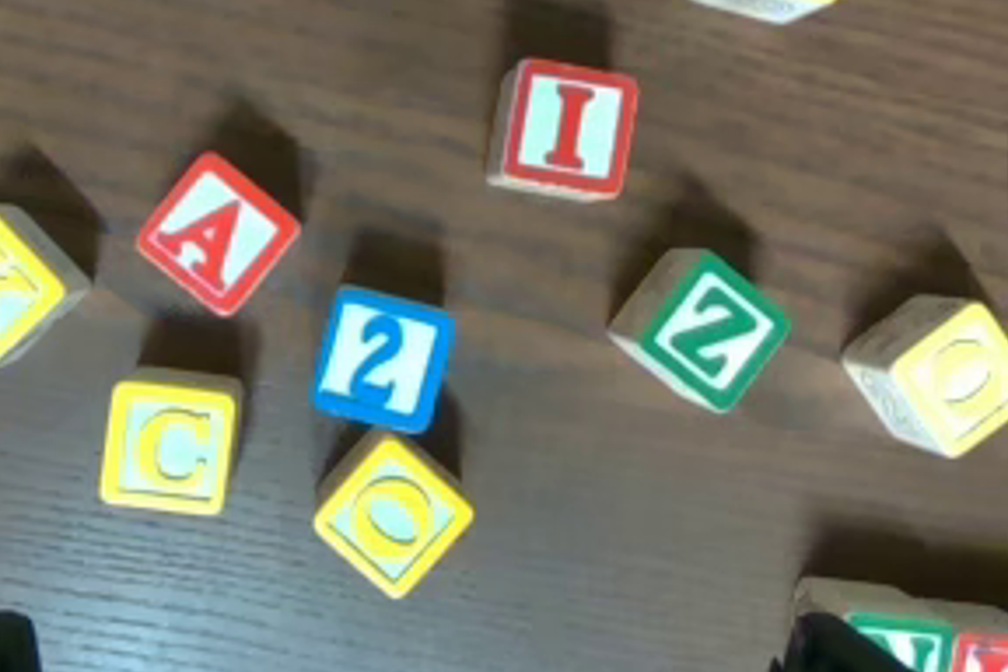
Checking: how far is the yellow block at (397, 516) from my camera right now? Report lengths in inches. 10.9 in
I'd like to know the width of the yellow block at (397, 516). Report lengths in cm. 3.3 cm
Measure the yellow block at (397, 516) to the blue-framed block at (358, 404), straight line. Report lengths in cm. 2.9 cm
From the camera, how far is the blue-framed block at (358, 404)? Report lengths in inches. 10.9 in
